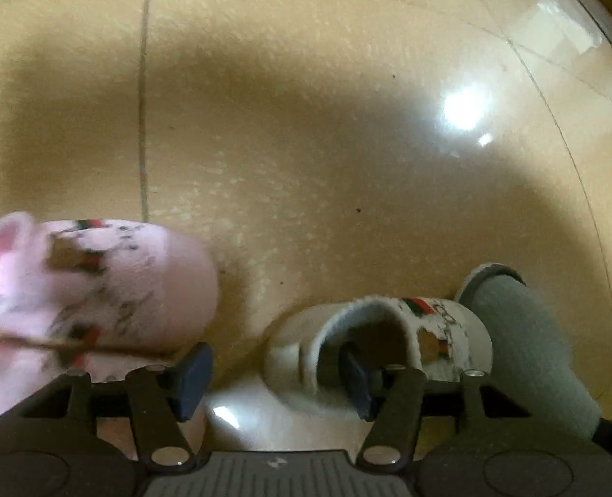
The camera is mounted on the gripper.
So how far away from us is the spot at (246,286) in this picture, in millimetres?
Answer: Around 201 millimetres
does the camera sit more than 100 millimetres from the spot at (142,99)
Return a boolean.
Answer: True
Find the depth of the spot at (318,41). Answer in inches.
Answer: Around 11.5 inches
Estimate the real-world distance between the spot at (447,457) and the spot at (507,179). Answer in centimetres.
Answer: Around 33.6 centimetres
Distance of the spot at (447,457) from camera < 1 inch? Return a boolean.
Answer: False
